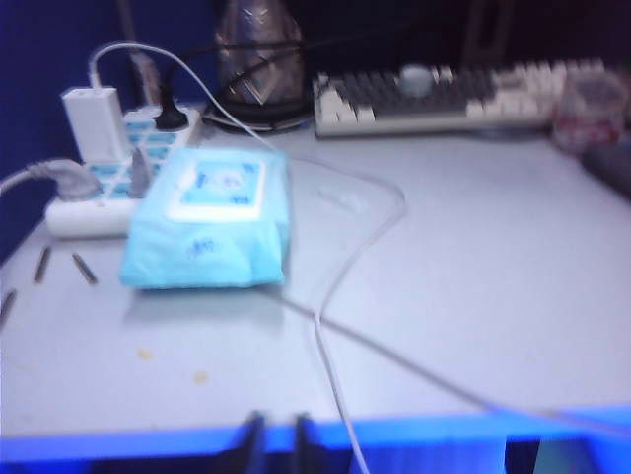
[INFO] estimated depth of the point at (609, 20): 674 millimeters.
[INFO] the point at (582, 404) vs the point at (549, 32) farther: The point at (549, 32).
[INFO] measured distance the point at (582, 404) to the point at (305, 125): 493 millimeters.
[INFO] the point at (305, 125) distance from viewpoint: 643 millimeters.
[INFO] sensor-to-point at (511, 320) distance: 318 millimeters.
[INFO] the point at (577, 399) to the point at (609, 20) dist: 653 millimeters.
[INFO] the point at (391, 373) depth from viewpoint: 281 millimeters.
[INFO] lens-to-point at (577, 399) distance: 264 millimeters.
